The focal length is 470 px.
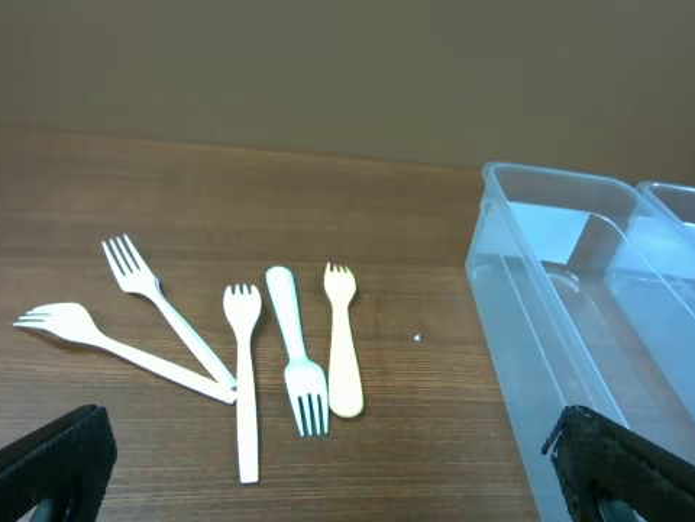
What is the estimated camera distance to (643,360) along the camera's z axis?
1.194ft

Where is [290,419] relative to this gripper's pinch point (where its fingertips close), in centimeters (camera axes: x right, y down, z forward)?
(-3.2, 6.3, 19.0)

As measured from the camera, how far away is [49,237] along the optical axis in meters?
0.41

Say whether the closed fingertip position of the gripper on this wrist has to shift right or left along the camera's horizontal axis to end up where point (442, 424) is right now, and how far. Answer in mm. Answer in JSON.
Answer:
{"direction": "right", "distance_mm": 62}

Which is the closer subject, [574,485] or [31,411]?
[574,485]

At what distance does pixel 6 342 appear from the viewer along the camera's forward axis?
1.004ft

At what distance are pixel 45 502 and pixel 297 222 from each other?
404 mm

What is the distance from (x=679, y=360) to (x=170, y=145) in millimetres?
569

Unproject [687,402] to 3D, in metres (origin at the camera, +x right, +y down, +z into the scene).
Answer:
(0.237, 0.099, 0.330)

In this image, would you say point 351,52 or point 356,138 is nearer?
point 351,52

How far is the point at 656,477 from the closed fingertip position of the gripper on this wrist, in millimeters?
55

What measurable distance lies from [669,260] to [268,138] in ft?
1.48

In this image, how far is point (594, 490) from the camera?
8.3 cm

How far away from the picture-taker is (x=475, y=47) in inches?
21.58

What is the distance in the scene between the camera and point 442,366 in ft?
1.10

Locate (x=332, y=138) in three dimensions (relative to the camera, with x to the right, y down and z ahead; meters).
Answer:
(-0.020, -0.158, 0.606)

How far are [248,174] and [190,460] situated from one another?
14.24 inches

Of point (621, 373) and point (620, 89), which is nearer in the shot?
point (621, 373)

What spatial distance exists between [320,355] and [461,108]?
40.0 cm

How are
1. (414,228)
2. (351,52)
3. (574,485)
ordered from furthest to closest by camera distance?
(351,52), (414,228), (574,485)

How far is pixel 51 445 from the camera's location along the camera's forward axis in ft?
0.24

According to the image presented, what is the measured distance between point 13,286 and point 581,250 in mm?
481

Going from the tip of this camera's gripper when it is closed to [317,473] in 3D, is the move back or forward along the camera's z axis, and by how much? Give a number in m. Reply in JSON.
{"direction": "forward", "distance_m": 0.163}

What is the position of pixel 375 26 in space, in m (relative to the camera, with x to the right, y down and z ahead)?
(0.031, -0.264, 0.529)

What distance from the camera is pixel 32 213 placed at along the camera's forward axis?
434mm

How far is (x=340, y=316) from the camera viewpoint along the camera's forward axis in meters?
0.35

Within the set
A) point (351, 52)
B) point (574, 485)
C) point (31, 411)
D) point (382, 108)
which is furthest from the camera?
point (382, 108)
